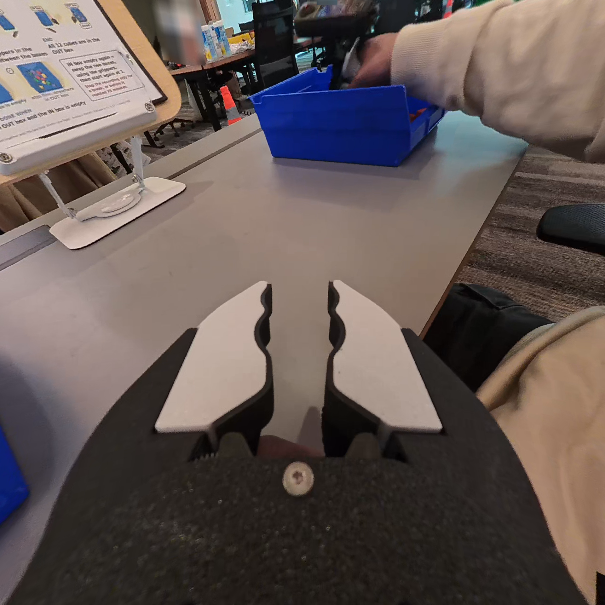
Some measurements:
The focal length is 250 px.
Estimate depth: the surface at column 567, row 484. 7.3 inches
How much distance separates the camera from the surface at column 93, row 279? 13.3 inches
is the camera less than 60 inches away from the surface at column 468, row 282
Yes or no? yes
